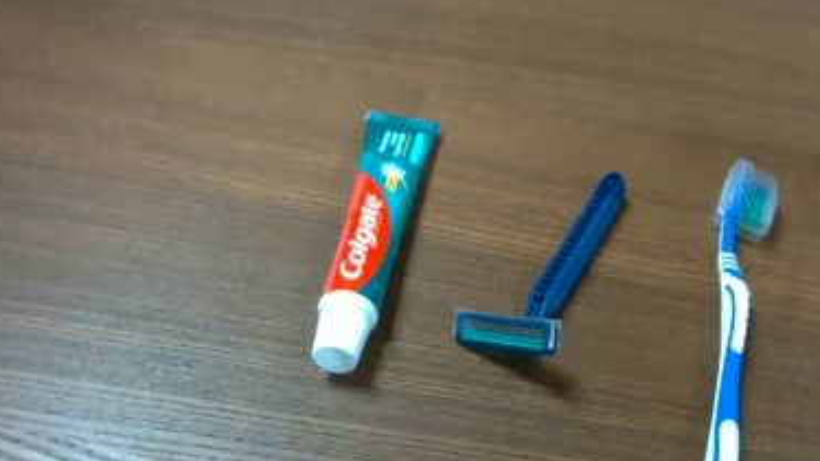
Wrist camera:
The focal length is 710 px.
- Which has the larger distance to the camera, the toothpaste at pixel (400, 139) or the blue razor at pixel (527, 336)?
= toothpaste
- Tell me the distance from the camera to the blue toothbrush at pixel (746, 211). Answer in mm. Digits only.
= 312
- What's the toothpaste at pixel (400, 139)'s width in mm? Digits only.
= 22
